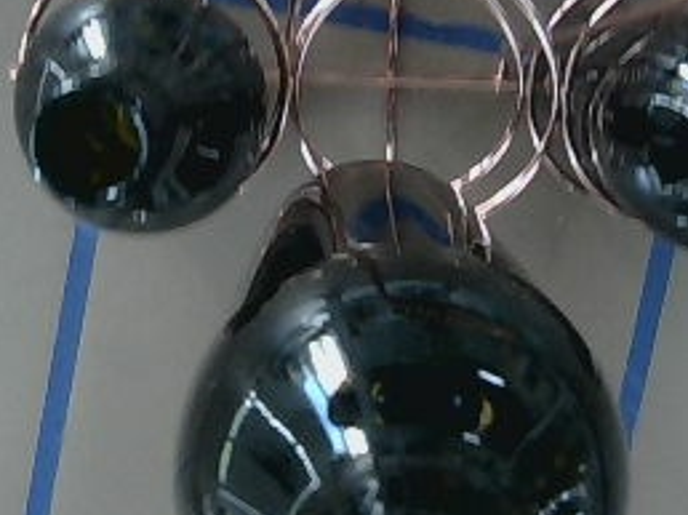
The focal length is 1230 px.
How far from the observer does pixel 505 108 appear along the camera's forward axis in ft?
1.64

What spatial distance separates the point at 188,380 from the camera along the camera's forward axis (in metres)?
0.52

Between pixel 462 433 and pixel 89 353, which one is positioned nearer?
pixel 462 433

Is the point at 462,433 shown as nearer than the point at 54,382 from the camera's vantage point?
Yes

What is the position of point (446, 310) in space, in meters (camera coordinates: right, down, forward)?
(0.015, 0.008, 0.182)

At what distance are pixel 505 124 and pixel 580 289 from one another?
0.08m

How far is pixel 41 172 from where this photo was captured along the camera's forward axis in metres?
0.25

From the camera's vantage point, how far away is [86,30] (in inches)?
13.24

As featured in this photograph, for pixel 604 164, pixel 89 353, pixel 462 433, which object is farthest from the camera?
pixel 89 353

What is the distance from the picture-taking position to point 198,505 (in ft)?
0.63

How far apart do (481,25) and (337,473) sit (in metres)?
0.35

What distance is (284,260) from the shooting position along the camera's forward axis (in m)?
0.29

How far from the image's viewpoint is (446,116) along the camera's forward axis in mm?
499

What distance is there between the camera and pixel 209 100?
32.3 centimetres

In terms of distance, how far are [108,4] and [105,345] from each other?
20.3cm

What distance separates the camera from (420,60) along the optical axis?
49.4cm

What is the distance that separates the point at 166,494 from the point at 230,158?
23.2 centimetres

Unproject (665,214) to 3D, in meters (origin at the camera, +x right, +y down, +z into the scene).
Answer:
(0.092, -0.012, 0.354)

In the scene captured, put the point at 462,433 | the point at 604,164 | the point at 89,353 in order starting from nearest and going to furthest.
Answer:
the point at 462,433
the point at 604,164
the point at 89,353

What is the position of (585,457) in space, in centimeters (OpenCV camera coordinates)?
(3.4, 2.8, 17.9)

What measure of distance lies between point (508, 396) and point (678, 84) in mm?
197

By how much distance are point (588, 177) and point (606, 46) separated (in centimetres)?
4.2
